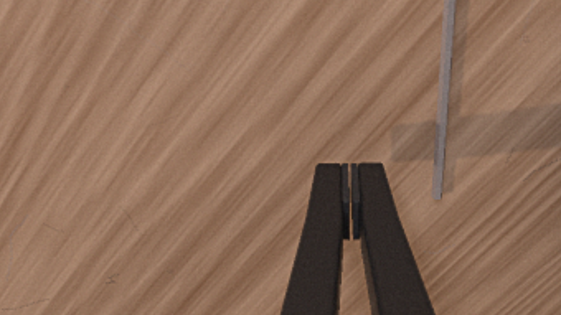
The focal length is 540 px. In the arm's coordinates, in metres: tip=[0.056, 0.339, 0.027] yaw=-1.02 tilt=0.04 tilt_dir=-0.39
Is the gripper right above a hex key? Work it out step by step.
Hex key: at (447, 25)
Going straight down, the gripper lands at: (346, 152)
Gap right in the image ≈ 0.029 m
Gap up in the image ≈ 0.043 m
Image right, in the arm's axes = (cos(yaw), sin(yaw)) = (cos(-1.02), sin(-1.02)) = (0.523, -0.852)
Image up, in the arm's axes = (-sin(yaw), cos(yaw)) = (0.852, 0.523)
Move = gap right × image right + gap up × image up = 0.029 × (0.523, -0.852) + 0.043 × (0.852, 0.523) = (0.052, -0.002) m
New position = tip + move = (0.056, 0.339) + (0.052, -0.002) = (0.108, 0.337) m
Distance to move = √(0.052² + (-0.002)²) = 0.052 m
Lined up (within 0.02 m)? 0.052 ≥ 0.02, so no
